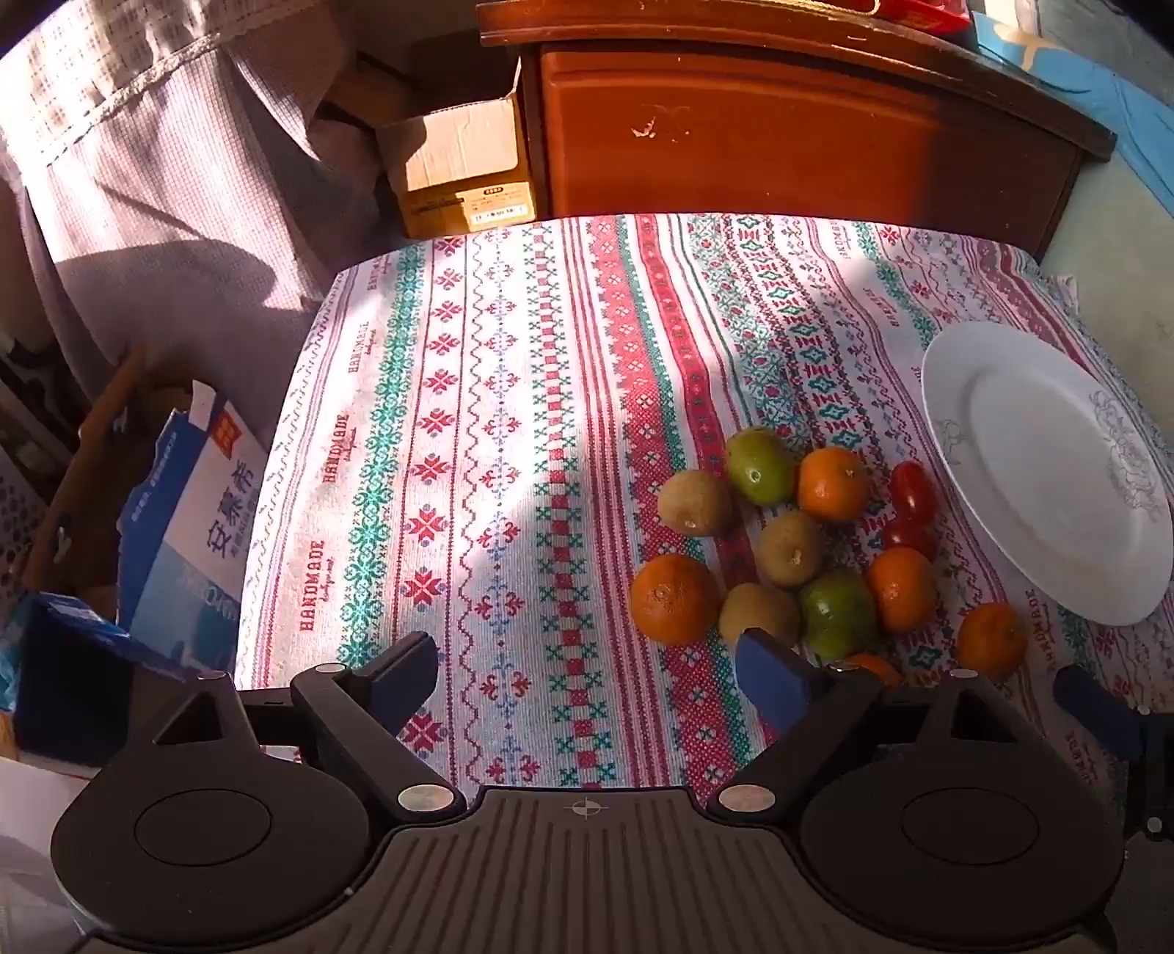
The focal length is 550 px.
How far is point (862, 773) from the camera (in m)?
0.06
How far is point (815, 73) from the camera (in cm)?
24.2
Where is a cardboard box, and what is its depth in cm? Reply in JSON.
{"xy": [458, 166], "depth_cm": 40.8}
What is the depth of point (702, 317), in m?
0.28
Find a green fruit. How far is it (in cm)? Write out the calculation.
Pixel: (760, 465)
Edge pixels: (736, 434), (784, 500)
Span in pixels = sqrt((784 - 736)^2 + (500 - 434)^2) = 82 px
Actual span: about 3.4 cm
Distance from the camera = focal length * actual span / span in pixels = 550 * 3.4 / 82 = 22.8 cm
